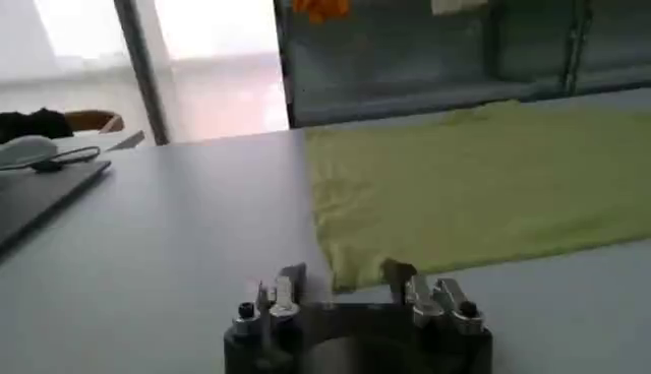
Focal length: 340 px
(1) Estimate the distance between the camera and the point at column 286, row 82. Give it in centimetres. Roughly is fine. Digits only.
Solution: 146
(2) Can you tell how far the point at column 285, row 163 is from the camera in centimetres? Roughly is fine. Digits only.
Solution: 47
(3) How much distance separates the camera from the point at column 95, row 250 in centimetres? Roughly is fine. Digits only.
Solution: 29
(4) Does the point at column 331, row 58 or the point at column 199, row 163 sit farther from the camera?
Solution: point at column 331, row 58
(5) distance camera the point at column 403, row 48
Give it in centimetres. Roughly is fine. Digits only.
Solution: 147
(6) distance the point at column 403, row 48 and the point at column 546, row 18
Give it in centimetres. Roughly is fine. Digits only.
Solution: 58
